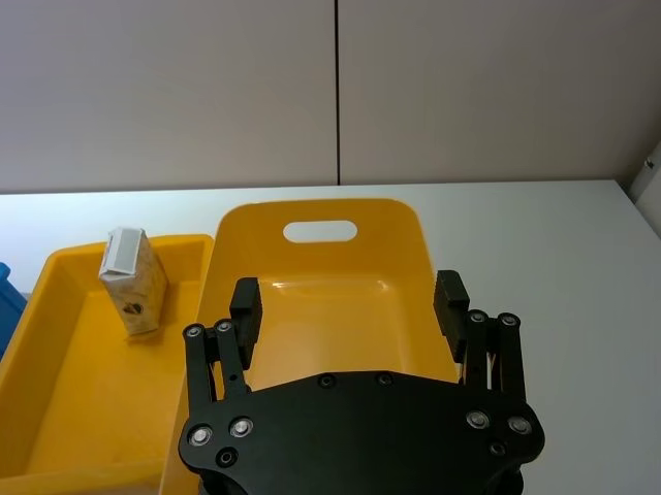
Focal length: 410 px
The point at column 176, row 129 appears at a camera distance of 55.9 cm.
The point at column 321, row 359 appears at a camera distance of 44.5 cm.
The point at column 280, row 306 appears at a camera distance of 48.7 cm.
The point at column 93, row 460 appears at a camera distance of 37.5 cm.
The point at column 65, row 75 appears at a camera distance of 50.1 cm.
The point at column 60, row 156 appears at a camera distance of 59.3 cm.
